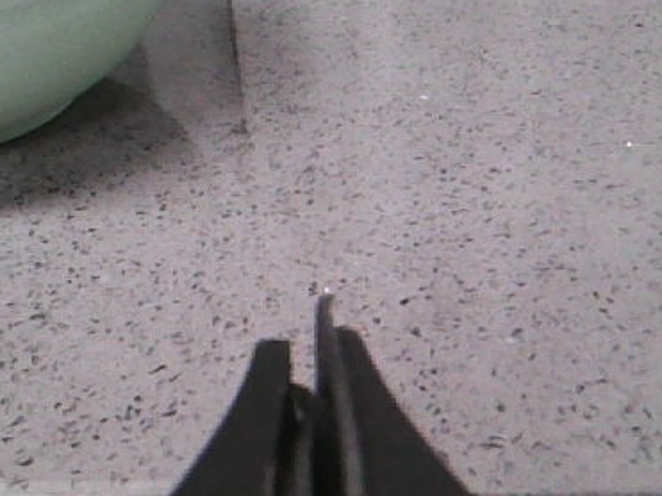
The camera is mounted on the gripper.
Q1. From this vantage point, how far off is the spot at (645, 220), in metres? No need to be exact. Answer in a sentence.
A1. It's 0.24 meters away.

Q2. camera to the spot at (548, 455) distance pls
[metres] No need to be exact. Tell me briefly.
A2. 0.18 meters from the camera.

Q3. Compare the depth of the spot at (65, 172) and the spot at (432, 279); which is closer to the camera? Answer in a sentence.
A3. The spot at (432, 279) is closest.

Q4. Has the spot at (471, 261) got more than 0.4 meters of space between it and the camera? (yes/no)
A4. no

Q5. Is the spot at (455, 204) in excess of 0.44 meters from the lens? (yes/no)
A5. no

